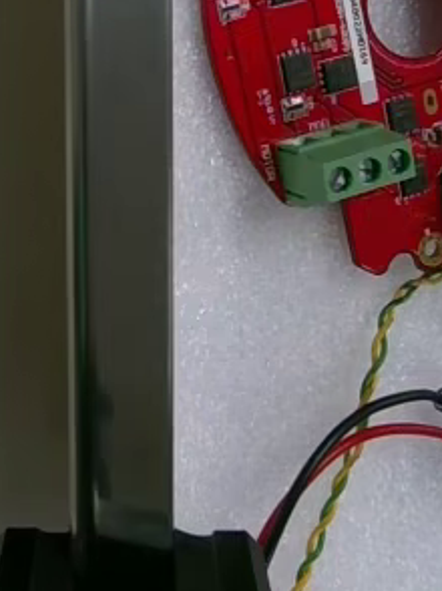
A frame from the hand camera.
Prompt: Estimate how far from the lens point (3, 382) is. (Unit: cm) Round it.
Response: 12

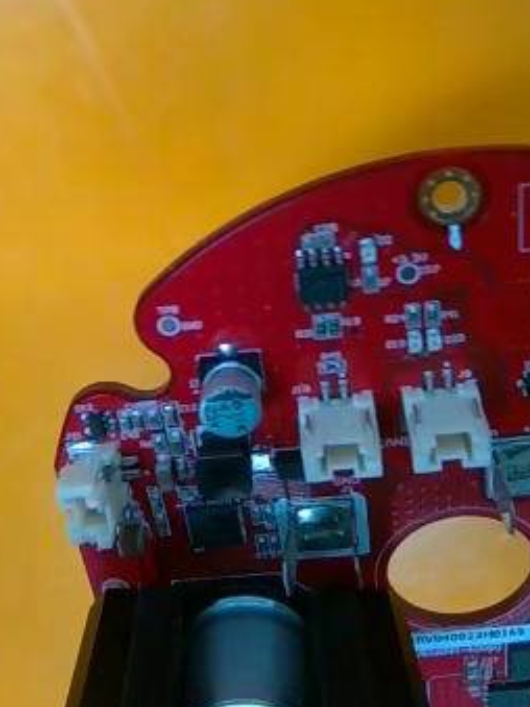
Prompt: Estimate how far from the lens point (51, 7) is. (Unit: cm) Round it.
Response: 13

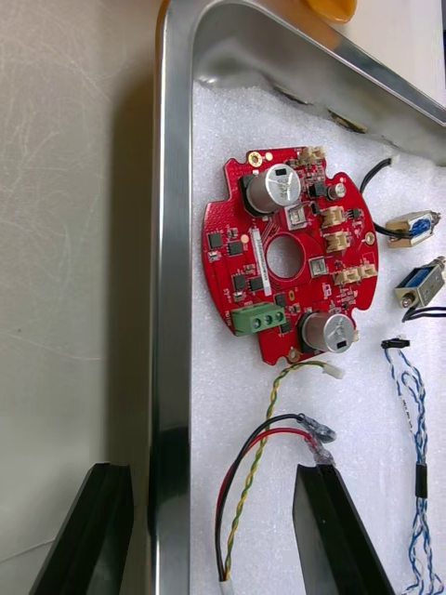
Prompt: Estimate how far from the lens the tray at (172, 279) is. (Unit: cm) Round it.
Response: 11

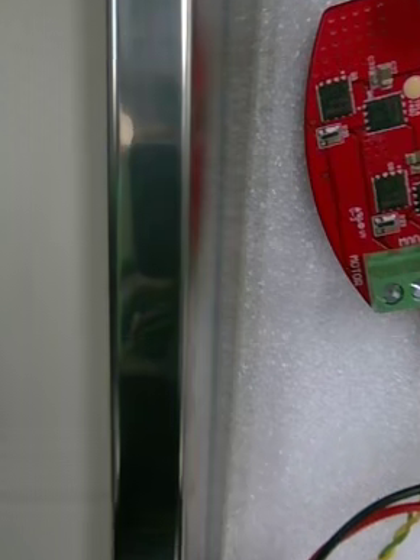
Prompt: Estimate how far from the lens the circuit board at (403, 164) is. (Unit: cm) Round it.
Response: 11

